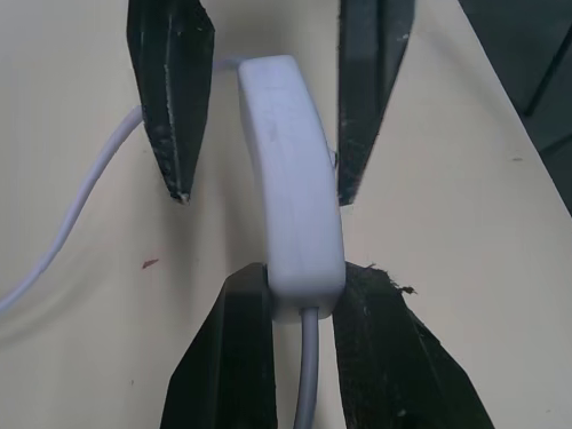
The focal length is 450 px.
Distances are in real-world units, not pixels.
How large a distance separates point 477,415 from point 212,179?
0.156 metres

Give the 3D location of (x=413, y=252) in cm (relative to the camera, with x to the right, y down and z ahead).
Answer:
(4.9, 1.5, 17.5)

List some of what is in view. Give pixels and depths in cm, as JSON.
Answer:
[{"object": "switch", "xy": [290, 176], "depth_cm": 8.5}]

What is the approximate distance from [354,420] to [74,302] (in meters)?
0.129

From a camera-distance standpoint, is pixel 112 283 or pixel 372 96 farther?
pixel 112 283

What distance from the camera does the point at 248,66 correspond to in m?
0.096

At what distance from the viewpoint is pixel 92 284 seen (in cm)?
17.2

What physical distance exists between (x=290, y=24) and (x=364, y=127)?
7.11 inches

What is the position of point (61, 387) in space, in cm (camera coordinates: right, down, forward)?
(-7.8, 6.0, 15.0)

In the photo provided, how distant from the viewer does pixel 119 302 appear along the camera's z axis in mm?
167

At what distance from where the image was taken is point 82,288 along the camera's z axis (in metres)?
0.171

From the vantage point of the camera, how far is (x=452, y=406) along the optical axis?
6.1cm

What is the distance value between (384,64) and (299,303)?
5.5 centimetres

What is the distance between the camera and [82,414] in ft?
0.474

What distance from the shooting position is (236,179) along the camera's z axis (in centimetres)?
19.8

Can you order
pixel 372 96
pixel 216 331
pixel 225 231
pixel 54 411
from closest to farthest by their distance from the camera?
1. pixel 216 331
2. pixel 372 96
3. pixel 54 411
4. pixel 225 231

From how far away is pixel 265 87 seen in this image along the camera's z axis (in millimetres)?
94

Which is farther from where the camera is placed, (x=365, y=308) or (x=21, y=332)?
(x=21, y=332)
